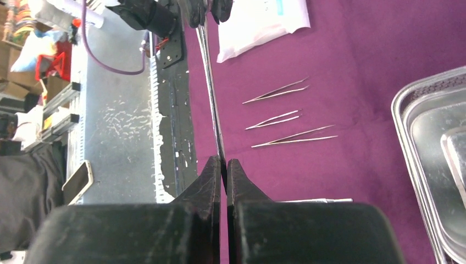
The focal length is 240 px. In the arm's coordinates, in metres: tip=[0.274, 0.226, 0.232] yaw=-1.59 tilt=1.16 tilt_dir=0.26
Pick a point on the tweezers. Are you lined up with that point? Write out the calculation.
Tweezers: at (280, 141)
Spot straight below the gripper: (313, 174)
Offset right in the picture ~ -0.045 m
Offset up in the picture ~ 0.052 m
Picture right, in the arm's axes = (cos(yaw), sin(yaw)) = (cos(-1.59), sin(-1.59)) = (-0.019, -1.000)
Picture up, in the arm's axes = (-sin(yaw), cos(yaw)) = (1.000, -0.019)
Move = offset right * picture right + offset up * picture up = -0.045 * (-0.019, -1.000) + 0.052 * (1.000, -0.019) = (0.053, 0.044) m
New position = tip + move = (0.274, 0.226) + (0.053, 0.044) = (0.327, 0.270) m
Distance to move = sqrt(0.053**2 + 0.044**2) = 0.069 m
Lined up (within 0.02 m)? 0.069 >= 0.02, so no
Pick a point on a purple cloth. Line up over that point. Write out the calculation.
Purple cloth: at (377, 44)
Spot straight below the gripper: (313, 174)
Offset right in the picture ~ 0.098 m
Offset up in the picture ~ 0.164 m
Picture right, in the arm's axes = (cos(yaw), sin(yaw)) = (cos(-1.59), sin(-1.59)) = (-0.019, -1.000)
Picture up, in the arm's axes = (-sin(yaw), cos(yaw)) = (1.000, -0.019)
Move = offset right * picture right + offset up * picture up = 0.098 * (-0.019, -1.000) + 0.164 * (1.000, -0.019) = (0.162, -0.101) m
New position = tip + move = (0.274, 0.226) + (0.162, -0.101) = (0.436, 0.125) m
Distance to move = sqrt(0.162**2 + (-0.101)**2) = 0.191 m
Lined up already (within 0.02 m)? 0.191 >= 0.02, so no
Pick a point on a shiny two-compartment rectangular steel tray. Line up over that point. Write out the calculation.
Shiny two-compartment rectangular steel tray: at (429, 103)
Spot straight below the gripper: (313, 174)
Offset right in the picture ~ 0.134 m
Offset up in the picture ~ 0.070 m
Picture right, in the arm's axes = (cos(yaw), sin(yaw)) = (cos(-1.59), sin(-1.59)) = (-0.019, -1.000)
Picture up, in the arm's axes = (-sin(yaw), cos(yaw)) = (1.000, -0.019)
Move = offset right * picture right + offset up * picture up = 0.134 * (-0.019, -1.000) + 0.070 * (1.000, -0.019) = (0.067, -0.135) m
New position = tip + move = (0.274, 0.226) + (0.067, -0.135) = (0.341, 0.091) m
Distance to move = sqrt(0.067**2 + (-0.135)**2) = 0.151 m
Lined up already (within 0.02 m)? 0.151 >= 0.02, so no
